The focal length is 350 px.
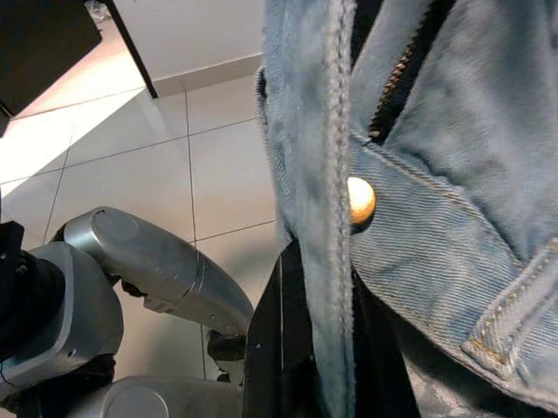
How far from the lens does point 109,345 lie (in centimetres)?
35.8

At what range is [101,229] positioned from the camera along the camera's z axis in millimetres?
427

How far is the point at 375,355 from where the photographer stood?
2.50 inches

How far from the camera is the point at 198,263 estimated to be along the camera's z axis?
1.694 ft

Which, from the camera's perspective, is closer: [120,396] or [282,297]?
[282,297]

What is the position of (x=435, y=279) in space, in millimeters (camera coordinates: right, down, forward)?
(48, 23, 108)

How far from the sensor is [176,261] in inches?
19.15

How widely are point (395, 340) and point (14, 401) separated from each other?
392 mm

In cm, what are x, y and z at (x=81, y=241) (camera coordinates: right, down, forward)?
(-23.5, 4.5, 41.5)

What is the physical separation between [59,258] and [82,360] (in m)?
0.101

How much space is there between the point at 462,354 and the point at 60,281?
1.121 ft

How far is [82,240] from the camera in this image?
415 mm

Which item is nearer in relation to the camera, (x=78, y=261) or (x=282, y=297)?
(x=282, y=297)

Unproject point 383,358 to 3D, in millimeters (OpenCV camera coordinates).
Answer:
(19, 28, 64)

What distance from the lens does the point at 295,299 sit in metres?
0.073

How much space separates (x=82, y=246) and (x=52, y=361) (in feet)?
0.487

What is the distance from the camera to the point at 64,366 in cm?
30.9

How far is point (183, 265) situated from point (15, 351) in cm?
22.1

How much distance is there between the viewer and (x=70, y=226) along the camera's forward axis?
43.1cm

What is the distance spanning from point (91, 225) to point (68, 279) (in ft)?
0.341
